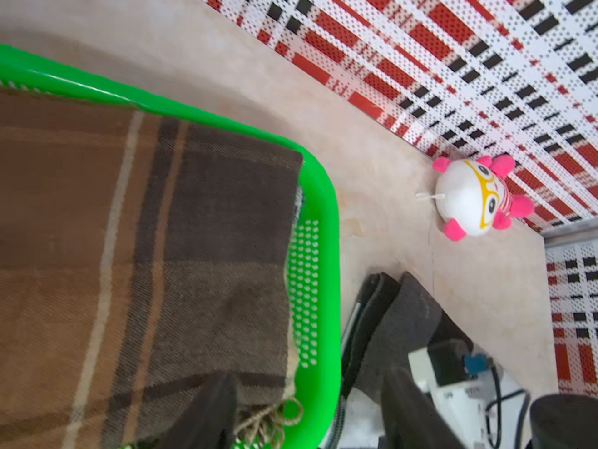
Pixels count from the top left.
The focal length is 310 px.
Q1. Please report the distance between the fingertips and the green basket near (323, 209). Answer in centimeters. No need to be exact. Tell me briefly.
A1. roughly 23 cm

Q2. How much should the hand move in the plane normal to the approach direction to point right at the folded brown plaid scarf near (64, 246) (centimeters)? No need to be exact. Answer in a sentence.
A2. Move 16 cm to the left and 2 cm down.

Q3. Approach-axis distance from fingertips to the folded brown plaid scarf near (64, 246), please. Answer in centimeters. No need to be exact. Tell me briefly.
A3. 11 cm forward.

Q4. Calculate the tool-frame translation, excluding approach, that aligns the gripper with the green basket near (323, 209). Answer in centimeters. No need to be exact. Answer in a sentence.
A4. To center the green basket near (323, 209) on the tool axis, the gripper moves 2 cm to the right and 5 cm down.

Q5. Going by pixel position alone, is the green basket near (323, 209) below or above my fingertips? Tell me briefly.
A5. The green basket near (323, 209) appears above the fingertips in the image.

